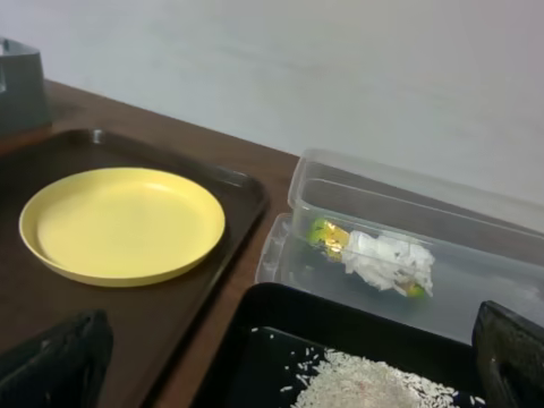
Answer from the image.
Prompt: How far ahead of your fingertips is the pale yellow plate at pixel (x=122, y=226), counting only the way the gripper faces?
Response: 255 mm

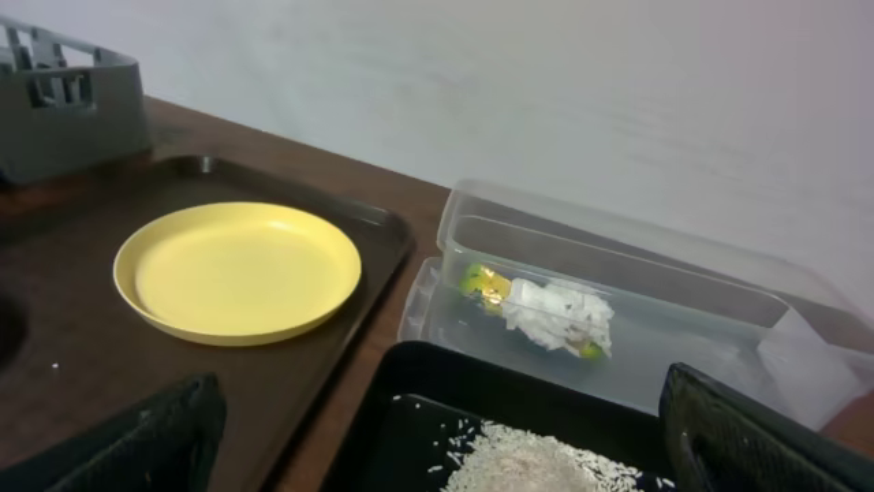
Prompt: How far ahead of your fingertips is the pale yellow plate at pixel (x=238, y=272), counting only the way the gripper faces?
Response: 255 mm

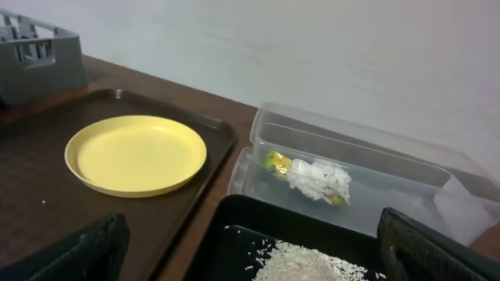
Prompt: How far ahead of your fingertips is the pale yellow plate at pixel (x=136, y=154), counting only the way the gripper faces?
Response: 257 mm

